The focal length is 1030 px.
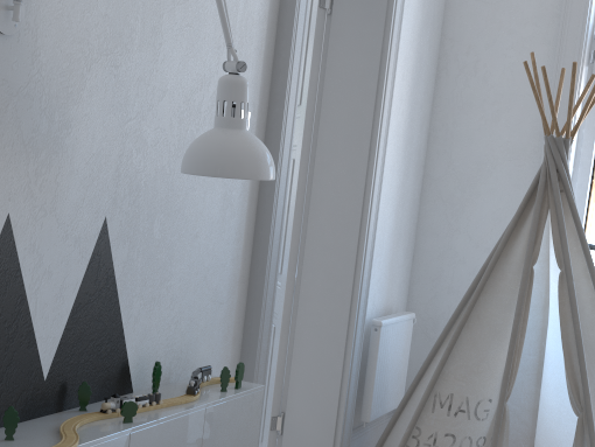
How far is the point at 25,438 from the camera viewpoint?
196 centimetres

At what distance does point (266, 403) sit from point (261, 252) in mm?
1166

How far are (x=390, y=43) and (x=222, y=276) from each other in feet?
4.31

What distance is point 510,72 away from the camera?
4356 mm

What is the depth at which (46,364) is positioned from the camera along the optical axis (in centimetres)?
213

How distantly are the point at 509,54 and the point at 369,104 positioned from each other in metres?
0.94

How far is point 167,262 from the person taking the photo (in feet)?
8.31

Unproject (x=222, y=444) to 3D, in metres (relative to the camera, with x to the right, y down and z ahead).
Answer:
(-0.18, 0.54, 2.52)

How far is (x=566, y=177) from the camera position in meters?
3.59

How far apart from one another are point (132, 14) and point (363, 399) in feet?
6.74

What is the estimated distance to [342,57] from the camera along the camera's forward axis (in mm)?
3770

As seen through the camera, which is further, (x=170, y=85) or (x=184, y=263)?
(x=184, y=263)

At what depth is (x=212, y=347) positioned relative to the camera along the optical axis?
2.81 m

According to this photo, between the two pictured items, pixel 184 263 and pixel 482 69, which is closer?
pixel 184 263

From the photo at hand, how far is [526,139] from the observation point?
4.32 metres

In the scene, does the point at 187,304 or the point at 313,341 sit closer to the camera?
the point at 187,304

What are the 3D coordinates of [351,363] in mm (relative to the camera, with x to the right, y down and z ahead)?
(199, 513, 3771)

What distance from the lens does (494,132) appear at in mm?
4378

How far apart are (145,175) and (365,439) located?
2.08 m

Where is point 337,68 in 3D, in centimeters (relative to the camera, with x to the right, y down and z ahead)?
(15, -56, 378)

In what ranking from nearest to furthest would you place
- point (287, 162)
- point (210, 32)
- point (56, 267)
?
point (56, 267)
point (210, 32)
point (287, 162)

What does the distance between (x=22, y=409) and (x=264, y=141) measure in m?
1.16

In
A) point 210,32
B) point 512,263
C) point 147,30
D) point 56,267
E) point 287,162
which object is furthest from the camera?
point 512,263
